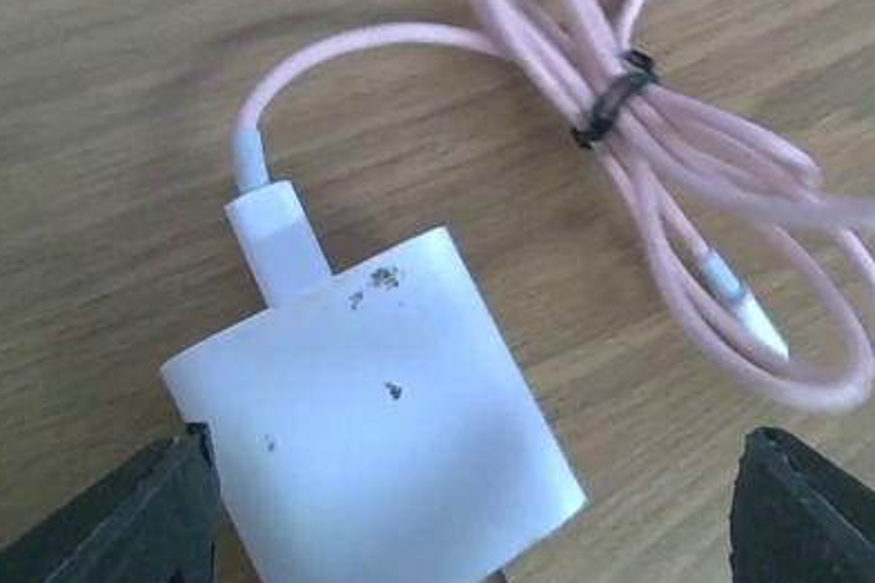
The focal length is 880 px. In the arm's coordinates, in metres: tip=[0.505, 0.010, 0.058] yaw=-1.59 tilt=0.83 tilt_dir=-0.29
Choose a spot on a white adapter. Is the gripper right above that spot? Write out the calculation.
White adapter: at (392, 466)
Going straight down, the gripper lands at: (441, 489)
Error right in the image: about -0.006 m
Error up in the image: about 0.003 m
Image right, in the arm's axes = (cos(yaw), sin(yaw)) = (cos(-1.59), sin(-1.59)) = (-0.019, -1.000)
Image up, in the arm's axes = (-sin(yaw), cos(yaw)) = (1.000, -0.019)
Move = error right * image right + error up * image up = -0.006 * (-0.019, -1.000) + 0.003 * (1.000, -0.019) = (0.003, 0.006) m
New position = tip + move = (0.505, 0.010) + (0.003, 0.006) = (0.508, 0.016) m
Length of the move = sqrt(0.003^2 + 0.006^2) = 0.007 m
Lined up (within 0.02 m)? 0.007 < 0.02, so yes
